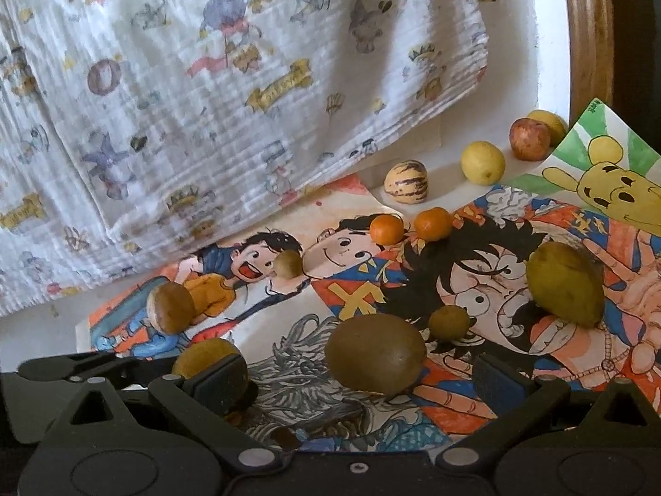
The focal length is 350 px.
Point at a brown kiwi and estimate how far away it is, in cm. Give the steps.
Position in the image: (374, 352)
Edge pixels: (326, 344), (424, 361)
Size in the image = √((424 - 326)² + (361 - 344)²) = 99 px
Real size ≈ 6.2 cm
Depth = focal length × real size / size in the image = 350 × 6.2 / 99 = 21.9 cm
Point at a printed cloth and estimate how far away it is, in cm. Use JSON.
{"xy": [165, 100], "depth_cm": 25.4}
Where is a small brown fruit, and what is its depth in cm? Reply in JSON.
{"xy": [170, 308], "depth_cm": 28.5}
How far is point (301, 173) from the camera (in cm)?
36.9
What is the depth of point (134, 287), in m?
0.359
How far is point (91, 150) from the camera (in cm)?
24.2
